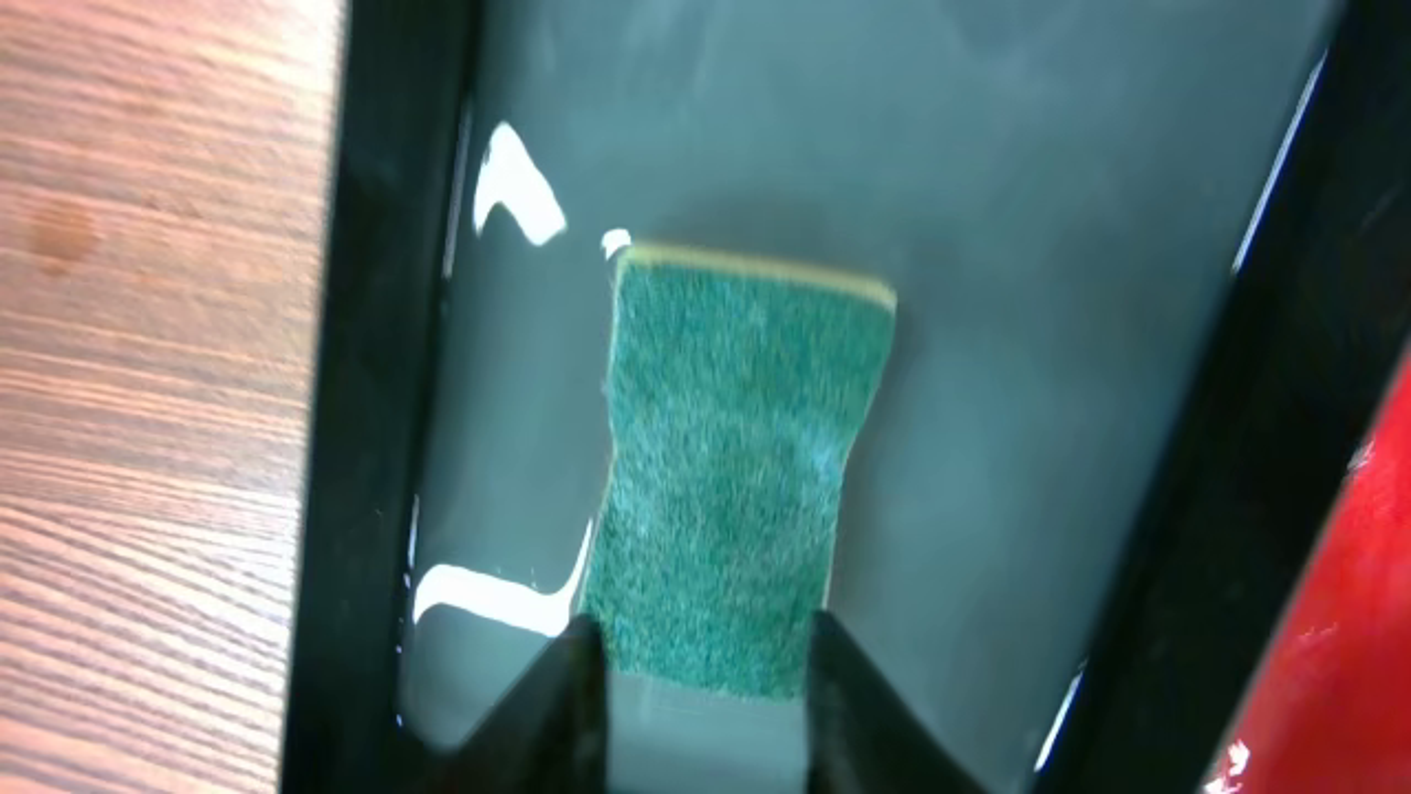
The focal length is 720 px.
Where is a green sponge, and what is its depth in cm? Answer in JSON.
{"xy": [752, 338], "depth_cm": 13.7}
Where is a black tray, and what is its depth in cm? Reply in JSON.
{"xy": [1310, 329], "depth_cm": 13.4}
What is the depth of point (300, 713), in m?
0.154
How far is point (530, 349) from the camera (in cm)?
17.0
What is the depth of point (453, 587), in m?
0.186
